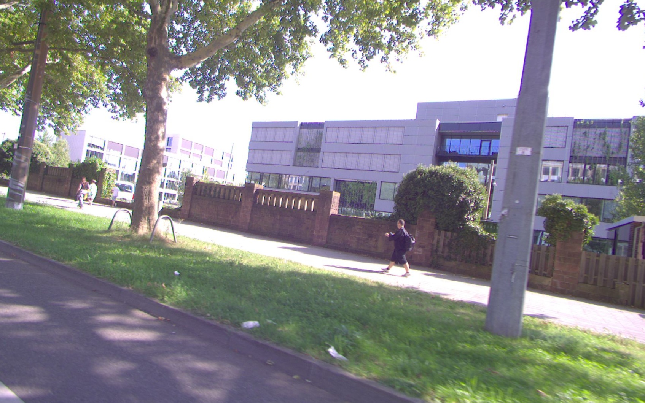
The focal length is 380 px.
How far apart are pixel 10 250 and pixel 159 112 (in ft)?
16.1

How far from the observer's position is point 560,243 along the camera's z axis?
12695mm

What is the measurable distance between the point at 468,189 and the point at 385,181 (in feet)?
126

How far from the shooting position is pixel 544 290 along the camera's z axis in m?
12.7

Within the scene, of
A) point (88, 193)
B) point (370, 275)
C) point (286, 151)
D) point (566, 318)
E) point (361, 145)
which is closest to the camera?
point (566, 318)

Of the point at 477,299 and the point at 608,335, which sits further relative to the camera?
the point at 477,299

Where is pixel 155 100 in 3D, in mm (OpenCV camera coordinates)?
(-4546, -2661, 10144)

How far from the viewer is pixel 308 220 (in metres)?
17.8

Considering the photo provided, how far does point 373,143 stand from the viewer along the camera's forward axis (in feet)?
178

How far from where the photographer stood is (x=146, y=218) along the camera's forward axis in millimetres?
10063

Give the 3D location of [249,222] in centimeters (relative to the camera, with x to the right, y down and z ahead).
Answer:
(-379, 104, 1949)

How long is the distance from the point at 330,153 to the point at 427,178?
43.1 metres

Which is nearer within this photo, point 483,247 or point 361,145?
point 483,247

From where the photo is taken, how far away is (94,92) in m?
20.4

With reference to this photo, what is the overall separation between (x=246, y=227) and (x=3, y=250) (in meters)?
12.9

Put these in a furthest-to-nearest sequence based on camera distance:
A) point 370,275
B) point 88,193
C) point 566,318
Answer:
point 88,193
point 370,275
point 566,318

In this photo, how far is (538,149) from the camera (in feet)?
19.2

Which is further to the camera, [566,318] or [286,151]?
[286,151]

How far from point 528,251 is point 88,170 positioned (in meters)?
30.5

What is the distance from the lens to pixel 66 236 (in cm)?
863

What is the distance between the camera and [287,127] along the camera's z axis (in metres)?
62.3

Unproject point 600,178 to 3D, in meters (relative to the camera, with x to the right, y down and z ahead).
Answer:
(29.48, -2.35, 40.77)

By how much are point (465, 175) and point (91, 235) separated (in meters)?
12.7
